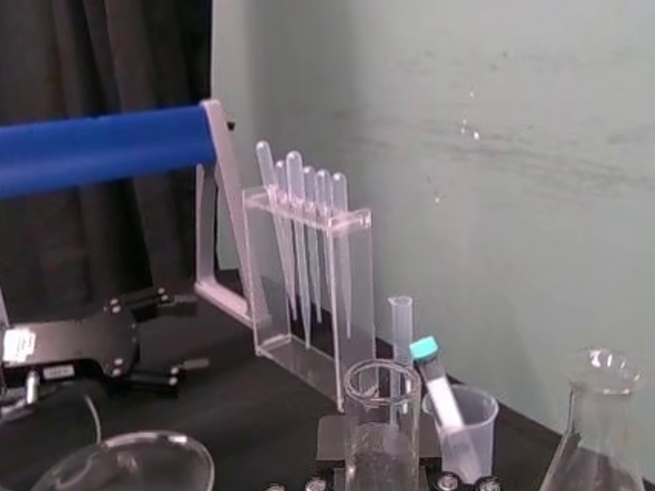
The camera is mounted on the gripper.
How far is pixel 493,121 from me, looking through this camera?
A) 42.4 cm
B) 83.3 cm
B
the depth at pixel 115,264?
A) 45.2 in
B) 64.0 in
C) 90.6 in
A
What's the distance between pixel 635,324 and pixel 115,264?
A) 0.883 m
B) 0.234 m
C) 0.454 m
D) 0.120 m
A
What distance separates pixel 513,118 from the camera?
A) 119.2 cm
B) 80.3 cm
B
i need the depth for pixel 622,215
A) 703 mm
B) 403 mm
A
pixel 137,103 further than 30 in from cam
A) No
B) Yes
B
